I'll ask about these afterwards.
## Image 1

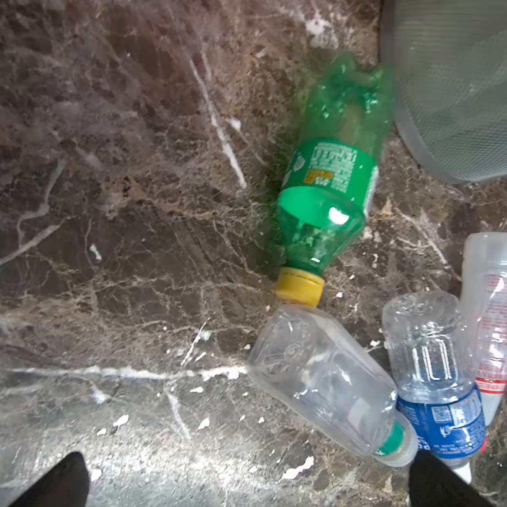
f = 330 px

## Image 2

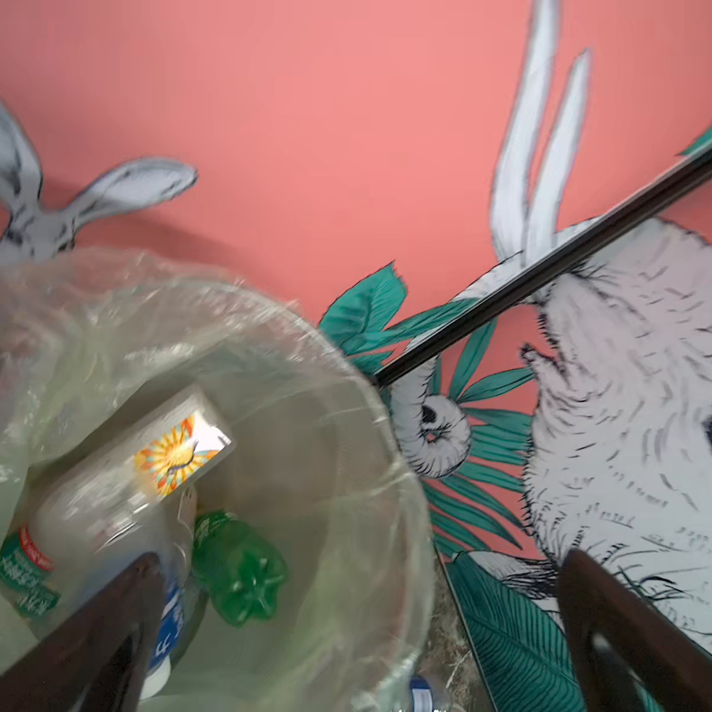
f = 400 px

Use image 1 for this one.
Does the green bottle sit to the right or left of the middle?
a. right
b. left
a
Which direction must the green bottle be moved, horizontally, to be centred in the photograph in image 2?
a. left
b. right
b
